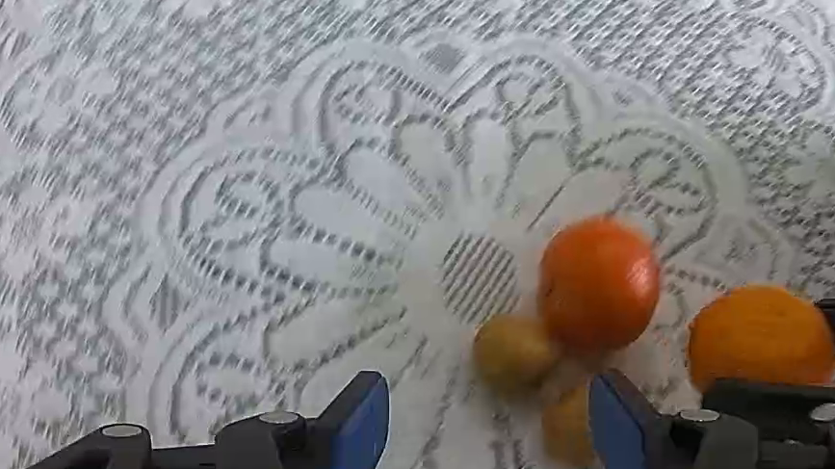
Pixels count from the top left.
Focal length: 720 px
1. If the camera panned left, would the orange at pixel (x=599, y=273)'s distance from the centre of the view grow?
yes
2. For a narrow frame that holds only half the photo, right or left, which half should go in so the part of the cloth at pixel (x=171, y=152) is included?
left
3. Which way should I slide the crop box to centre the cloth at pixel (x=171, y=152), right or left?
left
